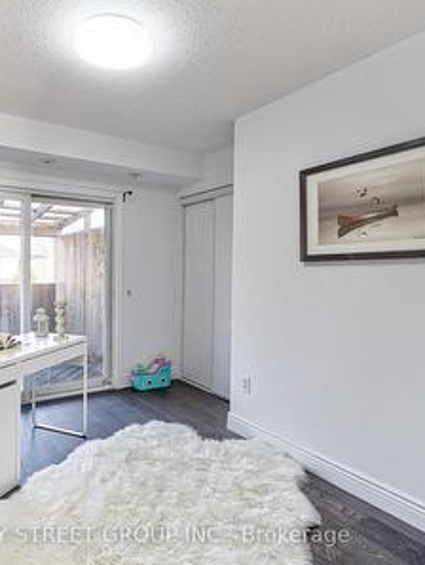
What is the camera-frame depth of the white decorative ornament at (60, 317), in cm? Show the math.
Edges: (60, 300), (60, 338)
Physical size across the view ≈ 28.2 cm
Size in pixels = 338 − 300 = 38 px
Focal length ≈ 400 px
Depth = focal length × physical size ÷ size in pixels = 400 × 28.2 ÷ 38 = 296.8 cm
